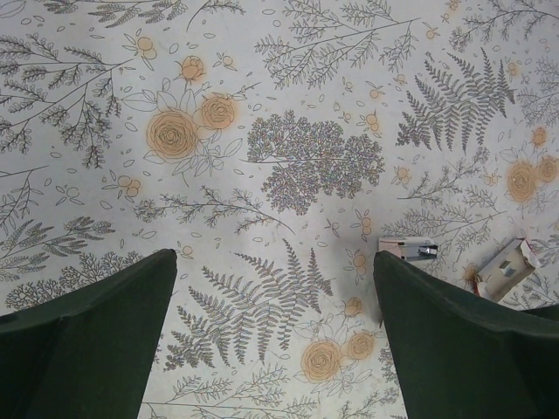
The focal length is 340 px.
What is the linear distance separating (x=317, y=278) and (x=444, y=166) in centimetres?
17.2

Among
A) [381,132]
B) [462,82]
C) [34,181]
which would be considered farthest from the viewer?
[462,82]

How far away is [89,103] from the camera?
25.2cm

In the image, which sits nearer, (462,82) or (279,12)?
(279,12)

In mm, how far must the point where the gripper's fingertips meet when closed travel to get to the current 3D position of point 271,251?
146

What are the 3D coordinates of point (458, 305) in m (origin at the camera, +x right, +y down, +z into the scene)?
(0.045, 0.023, 0.085)

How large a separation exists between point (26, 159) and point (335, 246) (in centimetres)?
25.3

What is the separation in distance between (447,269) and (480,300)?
0.285 m

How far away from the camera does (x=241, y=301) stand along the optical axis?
0.950ft

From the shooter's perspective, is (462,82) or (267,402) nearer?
(267,402)

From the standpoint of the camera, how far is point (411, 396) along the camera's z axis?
10.7 cm

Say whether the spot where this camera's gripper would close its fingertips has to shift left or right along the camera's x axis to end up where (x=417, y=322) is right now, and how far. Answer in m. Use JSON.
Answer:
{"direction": "right", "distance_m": 0.045}

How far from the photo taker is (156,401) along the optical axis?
0.898 feet

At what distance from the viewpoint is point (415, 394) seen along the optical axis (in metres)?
0.104

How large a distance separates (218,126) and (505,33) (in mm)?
321

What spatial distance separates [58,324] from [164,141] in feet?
0.710

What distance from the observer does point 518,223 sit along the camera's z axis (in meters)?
0.371

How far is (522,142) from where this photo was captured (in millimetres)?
368

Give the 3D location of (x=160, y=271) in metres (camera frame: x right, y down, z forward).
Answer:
(-0.047, 0.022, 0.131)

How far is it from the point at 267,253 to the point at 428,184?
175mm

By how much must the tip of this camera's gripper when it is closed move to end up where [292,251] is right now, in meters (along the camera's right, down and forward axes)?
(0.013, 0.015, 0.151)

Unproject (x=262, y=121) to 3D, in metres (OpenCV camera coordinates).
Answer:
(-0.016, -0.078, 0.288)

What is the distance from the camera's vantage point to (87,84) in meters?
0.251

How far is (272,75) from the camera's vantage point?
28.9cm

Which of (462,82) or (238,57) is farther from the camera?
(462,82)

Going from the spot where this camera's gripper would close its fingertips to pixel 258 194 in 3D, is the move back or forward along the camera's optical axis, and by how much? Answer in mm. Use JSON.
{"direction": "forward", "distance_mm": 140}

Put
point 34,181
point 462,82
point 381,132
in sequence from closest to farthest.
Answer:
point 34,181, point 381,132, point 462,82
